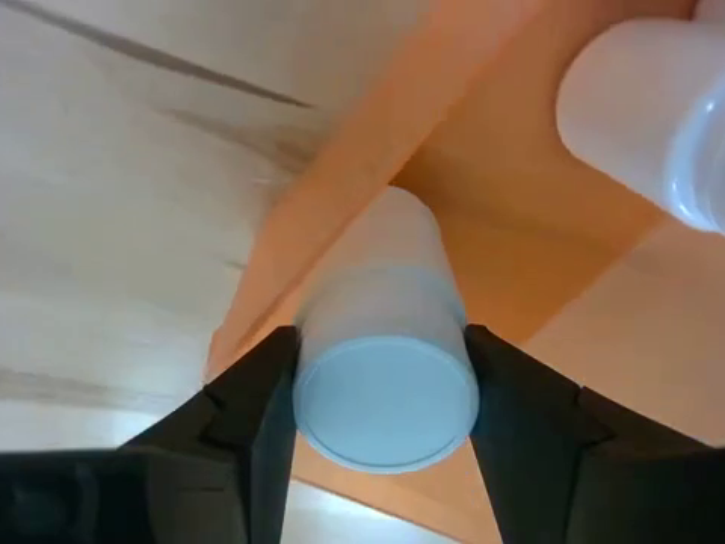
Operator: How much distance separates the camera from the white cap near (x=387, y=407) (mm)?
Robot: 89 millimeters
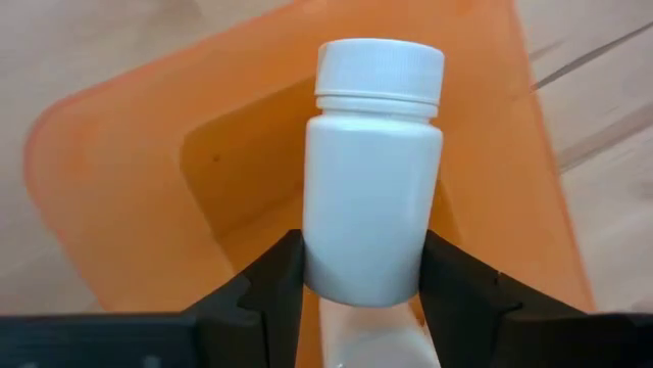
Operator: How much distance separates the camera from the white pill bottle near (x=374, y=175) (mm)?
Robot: 87 millimeters
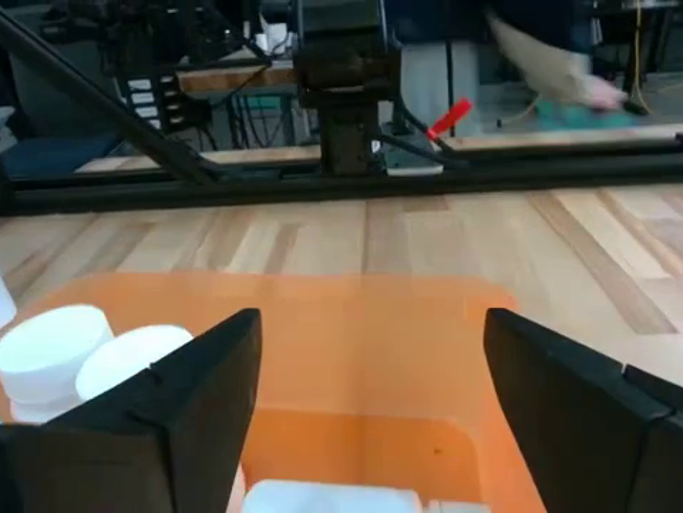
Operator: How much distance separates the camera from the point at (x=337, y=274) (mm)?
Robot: 316 millimeters
